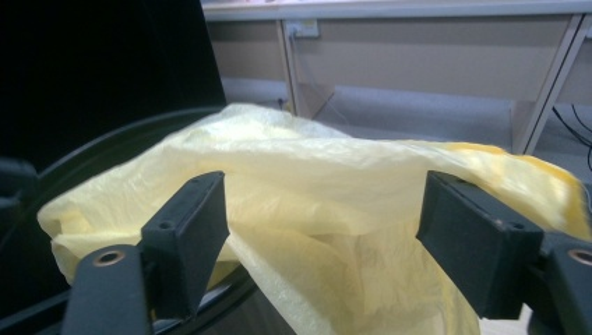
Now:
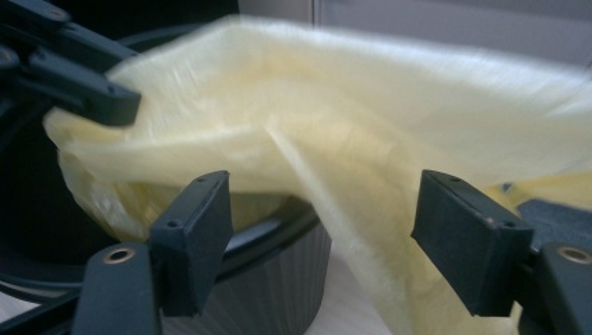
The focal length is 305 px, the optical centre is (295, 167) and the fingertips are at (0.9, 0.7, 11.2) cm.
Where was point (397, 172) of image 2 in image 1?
[327, 226]
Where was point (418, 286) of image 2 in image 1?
[358, 321]
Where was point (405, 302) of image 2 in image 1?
out of view
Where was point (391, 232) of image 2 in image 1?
[317, 280]
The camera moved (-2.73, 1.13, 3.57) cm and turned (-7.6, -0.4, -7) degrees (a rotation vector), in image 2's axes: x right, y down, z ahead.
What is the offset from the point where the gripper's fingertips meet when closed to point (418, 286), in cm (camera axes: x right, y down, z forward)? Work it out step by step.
Match in image 1: (358, 321)
Lens distortion: small
With the camera's turn undone = (358, 321) rotated by (7.6, 0.4, 7) degrees = (341, 280)
Parallax in x = 341 − 418 = -77 px
Pixels from centre = 341 − 295 = 46 px
Depth = (focal length × move right − pixels from centre × move ahead) / parallax = (305 × (-2.73) − 46 × 3.57) / (-77) = (-832.65 − 164.22) / (-77) = -996.87 / (-77) = 12.9 cm
Right of the camera = (x − centre x) × depth / focal length = (418 − 295) × 12.9 / 305 = 5.2 cm
Down from the camera = (y − centre y) × depth / focal length = (286 − 167) × 12.9 / 305 = 5.0 cm
From the fingertips = (right, down, depth) − fingertips = (5.2, 5.0, 12.9) − (0.9, 0.7, 11.2) = (4.3, 4.3, 1.7) cm
Between the fingers? no
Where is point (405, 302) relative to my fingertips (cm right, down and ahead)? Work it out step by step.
Match in image 1: out of view, so can't triangulate
Estimated depth ≈ 12.1 cm
Right of the camera = (x − centre x) × depth / focal length = (405 − 295) × 12.1 / 305 = 4.4 cm
Down from the camera = (y − centre y) × depth / focal length = (302 − 167) × 12.1 / 305 = 5.4 cm
From the fingertips = (right, down, depth) − fingertips = (4.4, 5.4, 12.1) − (0.9, 0.7, 11.2) = (3.5, 4.7, 0.9) cm
Between the fingers? no
